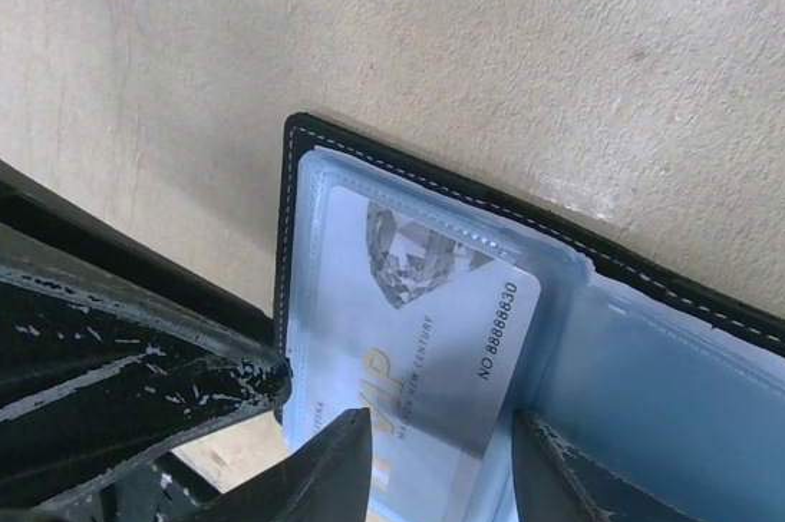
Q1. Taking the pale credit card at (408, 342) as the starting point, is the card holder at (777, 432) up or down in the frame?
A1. Down.

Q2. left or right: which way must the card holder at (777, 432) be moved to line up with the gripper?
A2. Left.

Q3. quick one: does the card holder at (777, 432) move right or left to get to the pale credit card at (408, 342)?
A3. Left.

